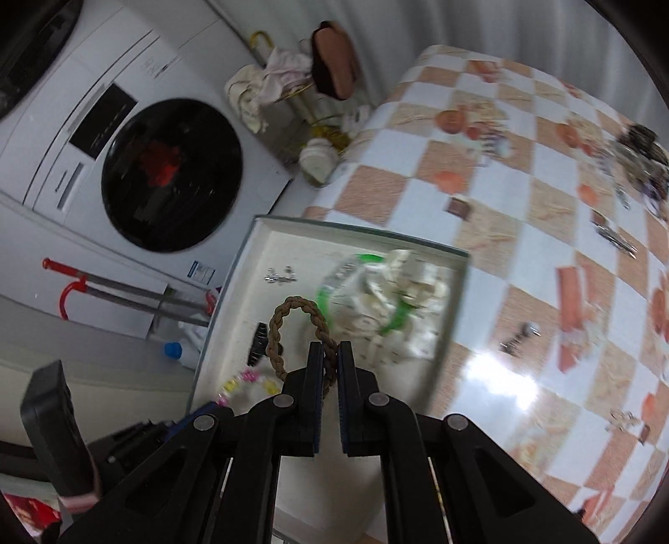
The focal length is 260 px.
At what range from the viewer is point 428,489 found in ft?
0.129

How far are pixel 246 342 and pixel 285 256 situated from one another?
0.322 ft

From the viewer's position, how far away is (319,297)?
224 mm

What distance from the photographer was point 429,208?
225 millimetres

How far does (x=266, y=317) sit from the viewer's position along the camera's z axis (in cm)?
25.1

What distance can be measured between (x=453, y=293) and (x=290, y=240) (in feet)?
0.561

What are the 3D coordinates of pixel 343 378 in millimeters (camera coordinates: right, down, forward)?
(6, 35, 92)

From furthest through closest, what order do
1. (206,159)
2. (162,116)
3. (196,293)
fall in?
(196,293)
(206,159)
(162,116)

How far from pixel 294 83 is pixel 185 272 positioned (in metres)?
0.707

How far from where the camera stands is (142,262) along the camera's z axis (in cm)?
65.8

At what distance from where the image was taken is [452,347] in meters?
0.186

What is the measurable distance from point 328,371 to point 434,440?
0.077m

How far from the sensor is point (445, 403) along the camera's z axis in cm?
17.5

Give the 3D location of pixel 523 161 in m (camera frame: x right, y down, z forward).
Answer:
(0.216, -0.137, 0.198)

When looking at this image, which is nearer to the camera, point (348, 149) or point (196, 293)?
point (348, 149)

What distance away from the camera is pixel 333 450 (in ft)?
0.627

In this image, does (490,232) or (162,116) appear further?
(162,116)
